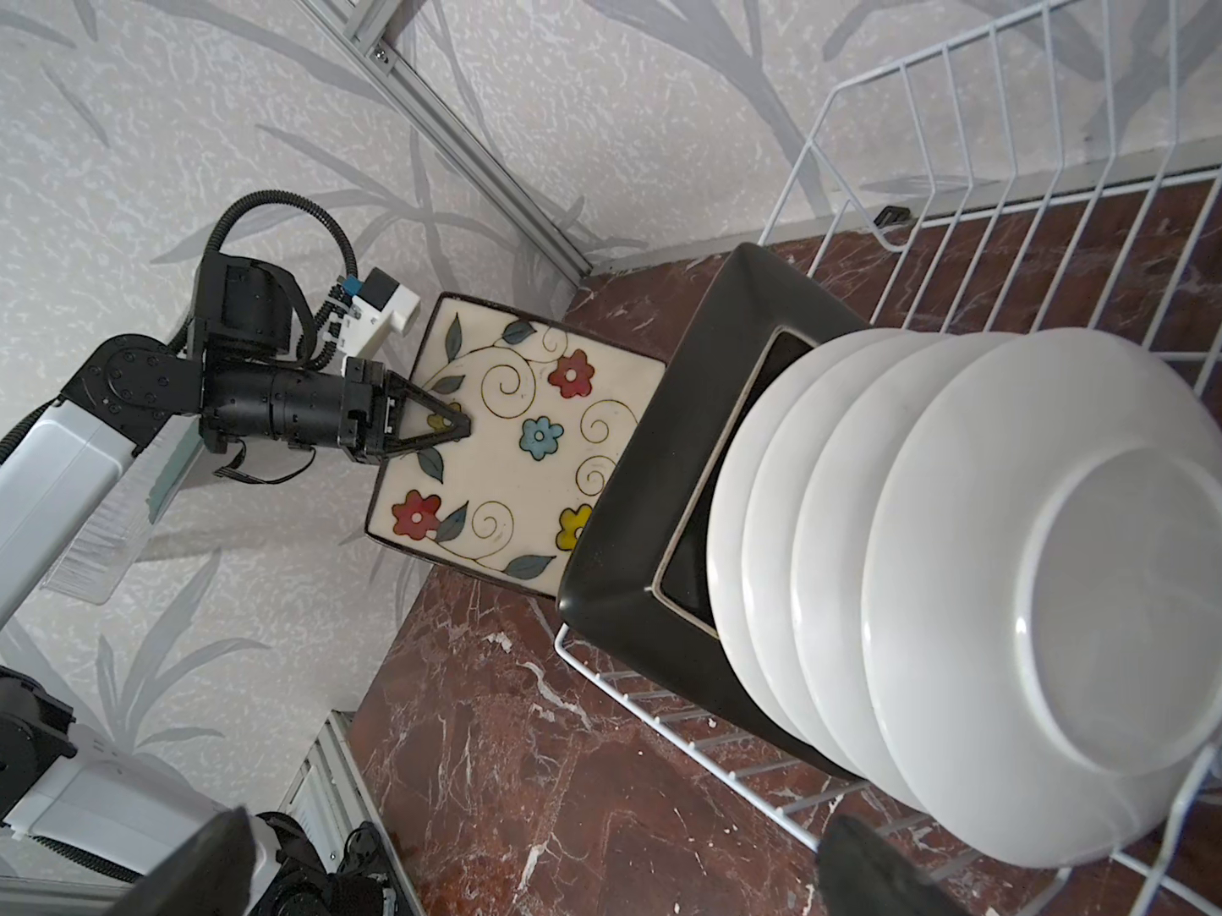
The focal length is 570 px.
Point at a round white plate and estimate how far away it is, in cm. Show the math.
Location: (1064, 558)
Edge pixels: (1032, 865), (1087, 331)
Size in the image = sqrt((1087 - 1032)^2 + (865 - 331)^2) = 537 px
True size: about 19.2 cm
Distance from the camera = focal length * true size / size in the image = 570 * 19.2 / 537 = 20.4 cm
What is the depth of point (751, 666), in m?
0.260
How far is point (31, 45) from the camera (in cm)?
55.0
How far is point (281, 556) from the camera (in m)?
0.771
